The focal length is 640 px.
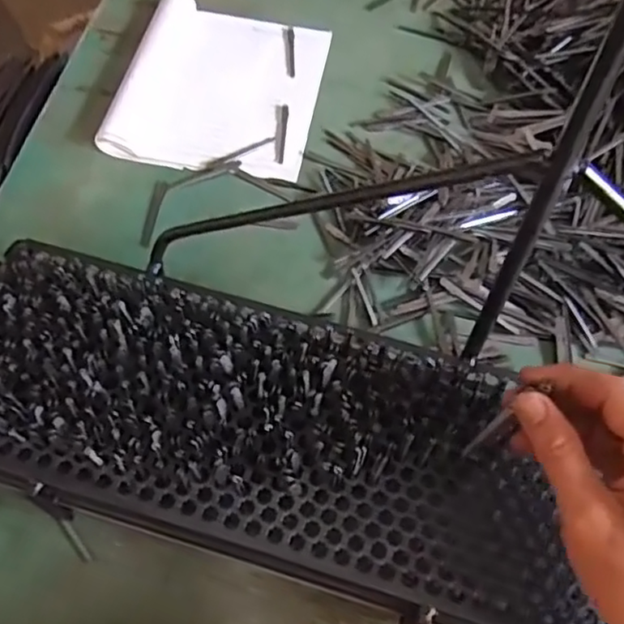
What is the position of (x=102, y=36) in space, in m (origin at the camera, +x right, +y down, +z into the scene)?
(-0.203, -0.267, 0.625)

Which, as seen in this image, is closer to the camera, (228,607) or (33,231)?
(228,607)

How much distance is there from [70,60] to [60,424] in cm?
40.5

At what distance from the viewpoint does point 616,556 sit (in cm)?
25.8

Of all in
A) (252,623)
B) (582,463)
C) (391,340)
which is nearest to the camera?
(582,463)

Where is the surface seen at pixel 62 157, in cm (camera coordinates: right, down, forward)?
(-21.2, -13.1, 54.9)

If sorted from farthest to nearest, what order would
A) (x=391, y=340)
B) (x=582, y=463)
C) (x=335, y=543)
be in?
(x=391, y=340) > (x=335, y=543) > (x=582, y=463)

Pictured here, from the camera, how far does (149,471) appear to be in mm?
341

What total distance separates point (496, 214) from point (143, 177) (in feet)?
0.96

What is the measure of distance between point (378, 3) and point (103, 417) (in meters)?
0.52

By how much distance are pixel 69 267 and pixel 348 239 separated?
8.38 inches

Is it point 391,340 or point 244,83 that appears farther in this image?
point 244,83

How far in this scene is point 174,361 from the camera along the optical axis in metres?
0.36

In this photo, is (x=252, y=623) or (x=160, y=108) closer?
(x=252, y=623)

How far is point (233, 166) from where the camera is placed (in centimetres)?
54.6

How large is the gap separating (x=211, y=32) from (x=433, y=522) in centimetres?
49.5

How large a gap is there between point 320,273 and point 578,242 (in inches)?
7.92

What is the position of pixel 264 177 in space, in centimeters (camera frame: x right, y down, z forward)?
(-4.0, -11.4, 54.6)

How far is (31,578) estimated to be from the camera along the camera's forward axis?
14.82 inches

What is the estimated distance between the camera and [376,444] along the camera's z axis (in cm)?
35.7

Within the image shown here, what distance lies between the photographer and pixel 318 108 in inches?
23.19

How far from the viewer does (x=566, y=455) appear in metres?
0.28

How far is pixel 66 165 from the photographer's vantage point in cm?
54.5
